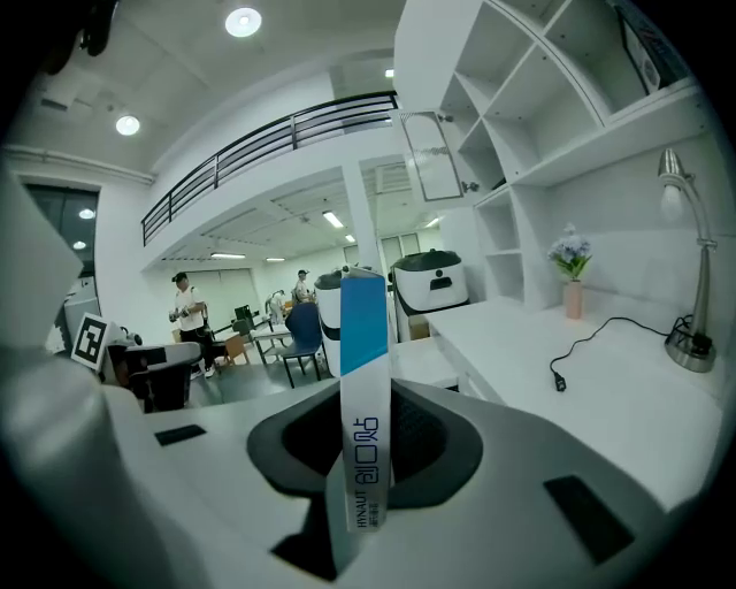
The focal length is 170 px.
Question: camera distance: the box at pixel 361,345 less than the surface at 336,151? (yes/no)
Answer: yes

Question: Which of the surface at 355,306 and the surface at 307,365 is at the greater distance from the camera?
Answer: surface at 307,365

Question: Now find how far the surface at 416,290 is from the surface at 357,412. Report lengths in metres. Just the number.
Answer: 1.18

